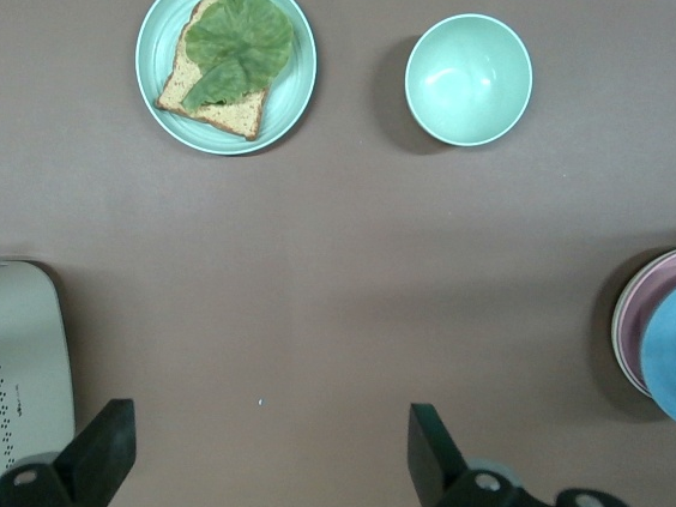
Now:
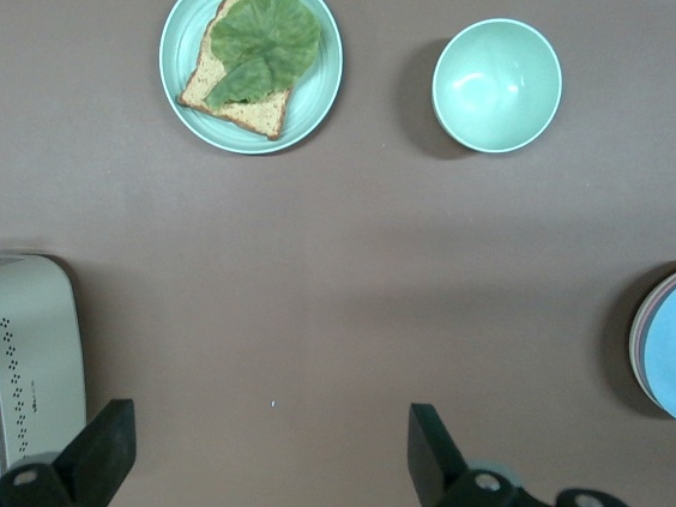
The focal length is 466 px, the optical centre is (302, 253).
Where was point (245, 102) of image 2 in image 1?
[221, 104]
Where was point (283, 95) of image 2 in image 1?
[259, 95]
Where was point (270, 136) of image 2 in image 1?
[247, 136]
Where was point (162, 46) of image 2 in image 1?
[138, 50]
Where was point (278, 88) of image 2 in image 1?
[254, 88]
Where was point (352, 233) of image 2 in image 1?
[333, 230]
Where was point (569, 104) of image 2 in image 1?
[543, 96]
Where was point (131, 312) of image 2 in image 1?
[116, 315]
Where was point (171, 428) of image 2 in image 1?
[160, 429]
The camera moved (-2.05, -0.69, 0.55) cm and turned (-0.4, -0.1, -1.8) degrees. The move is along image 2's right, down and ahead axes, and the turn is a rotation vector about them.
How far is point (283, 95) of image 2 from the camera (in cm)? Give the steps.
In image 1: (259, 95)
Lens distortion: small
Without the rotation = (259, 95) rotated by (0.4, 0.1, 1.8) degrees = (265, 90)
Parallax in x = 265 − 283 = -18 px
Pixels from centre = 265 − 302 = -37 px
Depth = (focal length × move right − pixels from centre × move ahead) ÷ parallax = (466 × (-2.05) − (-37) × 0.55) ÷ (-18) = (-955.3 − (-20.35)) ÷ (-18) = -934.95 ÷ (-18) = 51.9 cm
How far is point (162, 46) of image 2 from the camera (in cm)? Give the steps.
In image 1: (138, 50)
Lens distortion: small
Without the rotation = (138, 50) rotated by (0.4, 0.1, 1.8) degrees = (145, 41)
Parallax in x = 145 − 162 = -17 px
Pixels from centre = 145 − 302 = -157 px
Depth = (focal length × move right − pixels from centre × move ahead) ÷ parallax = (466 × (-2.05) − (-157) × 0.55) ÷ (-17) = (-955.3 − (-86.35)) ÷ (-17) = -868.95 ÷ (-17) = 51.1 cm
